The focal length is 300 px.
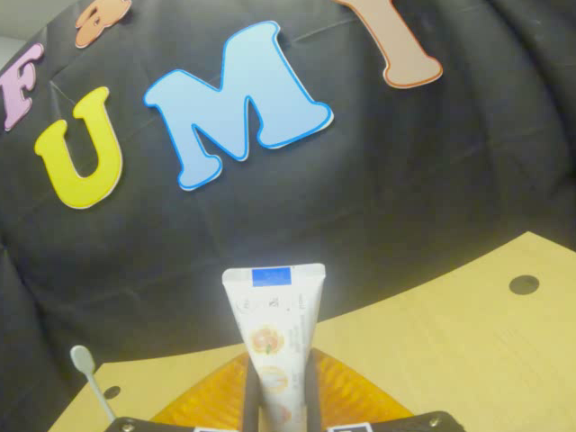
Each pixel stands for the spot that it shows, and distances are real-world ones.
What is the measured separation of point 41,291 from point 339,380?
973 mm

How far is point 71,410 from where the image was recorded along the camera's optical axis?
0.356 m

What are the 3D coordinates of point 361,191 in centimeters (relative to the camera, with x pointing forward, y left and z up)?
(54.5, -14.1, 5.5)

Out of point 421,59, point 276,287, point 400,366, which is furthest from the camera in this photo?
point 421,59

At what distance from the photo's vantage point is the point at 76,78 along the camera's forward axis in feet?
1.740

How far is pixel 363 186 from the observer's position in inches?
21.37

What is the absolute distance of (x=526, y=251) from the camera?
0.430 m

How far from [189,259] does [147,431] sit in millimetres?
569

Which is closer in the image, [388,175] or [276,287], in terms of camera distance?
[276,287]

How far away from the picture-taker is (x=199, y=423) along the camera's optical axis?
72mm

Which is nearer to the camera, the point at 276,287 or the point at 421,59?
the point at 276,287

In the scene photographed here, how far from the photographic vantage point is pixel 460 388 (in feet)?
0.795

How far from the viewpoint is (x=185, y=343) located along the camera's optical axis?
645mm

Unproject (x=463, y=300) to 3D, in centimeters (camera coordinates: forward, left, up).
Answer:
(40.4, -29.7, -15.5)

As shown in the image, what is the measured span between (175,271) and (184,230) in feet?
0.367

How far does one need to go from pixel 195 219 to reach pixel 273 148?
228 millimetres

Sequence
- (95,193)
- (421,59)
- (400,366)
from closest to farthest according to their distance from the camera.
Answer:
(400,366)
(421,59)
(95,193)

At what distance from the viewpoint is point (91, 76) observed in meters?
0.529

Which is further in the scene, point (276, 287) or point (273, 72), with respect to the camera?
point (273, 72)

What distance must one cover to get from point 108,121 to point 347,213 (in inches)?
23.05

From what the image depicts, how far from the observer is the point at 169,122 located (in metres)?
0.541

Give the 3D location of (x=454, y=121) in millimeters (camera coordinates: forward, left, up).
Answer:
(504, -348, 228)

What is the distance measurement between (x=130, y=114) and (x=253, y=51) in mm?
309
